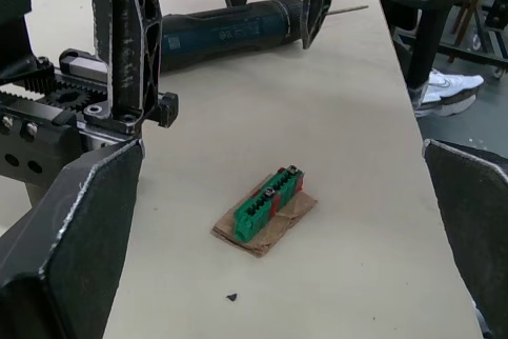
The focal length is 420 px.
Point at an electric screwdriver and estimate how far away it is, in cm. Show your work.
Location: (258, 25)
Opposite edges: (227, 7), (233, 53)
Apparent size = sqrt((233 - 227)**2 + (53 - 7)**2) = 46 px
Physical size ~ 3.6 cm
Depth = focal length * physical size / apparent size = 420 * 3.6 / 46 = 32.9 cm
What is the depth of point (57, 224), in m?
0.062
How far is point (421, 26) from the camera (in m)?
0.878
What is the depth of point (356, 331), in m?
0.167
